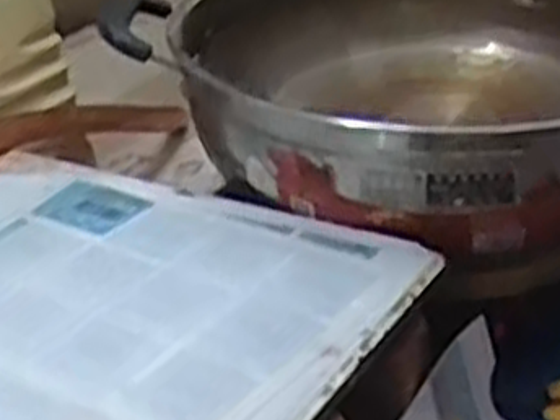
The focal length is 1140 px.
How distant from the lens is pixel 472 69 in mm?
796

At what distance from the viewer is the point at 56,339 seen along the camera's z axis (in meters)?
0.541

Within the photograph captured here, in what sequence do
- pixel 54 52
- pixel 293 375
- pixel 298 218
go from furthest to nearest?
pixel 54 52, pixel 298 218, pixel 293 375

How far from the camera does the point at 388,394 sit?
1.744 ft

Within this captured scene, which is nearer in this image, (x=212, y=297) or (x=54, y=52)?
(x=212, y=297)

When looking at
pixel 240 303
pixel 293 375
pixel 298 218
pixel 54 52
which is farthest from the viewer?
pixel 54 52

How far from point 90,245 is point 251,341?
0.135 metres

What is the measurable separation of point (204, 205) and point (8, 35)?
0.646 feet

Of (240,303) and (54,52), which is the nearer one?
(240,303)

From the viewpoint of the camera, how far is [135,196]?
2.164ft

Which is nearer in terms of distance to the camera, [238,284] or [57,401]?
[57,401]

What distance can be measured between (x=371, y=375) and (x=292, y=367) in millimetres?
41

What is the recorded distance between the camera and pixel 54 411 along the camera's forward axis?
49.7cm

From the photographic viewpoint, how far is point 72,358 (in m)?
0.527

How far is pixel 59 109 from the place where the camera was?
0.752m

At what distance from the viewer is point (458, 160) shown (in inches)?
22.54

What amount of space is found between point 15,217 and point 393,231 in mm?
211

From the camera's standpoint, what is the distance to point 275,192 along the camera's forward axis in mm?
618

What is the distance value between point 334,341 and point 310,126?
0.128 meters

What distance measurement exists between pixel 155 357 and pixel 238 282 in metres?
0.065

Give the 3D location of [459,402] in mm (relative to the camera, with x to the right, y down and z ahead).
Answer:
(96, 103, 602)

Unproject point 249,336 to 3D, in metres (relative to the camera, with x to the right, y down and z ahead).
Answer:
(-0.014, 0.058, 0.524)

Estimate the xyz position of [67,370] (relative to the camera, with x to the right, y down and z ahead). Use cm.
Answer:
(-9.5, 7.2, 52.0)
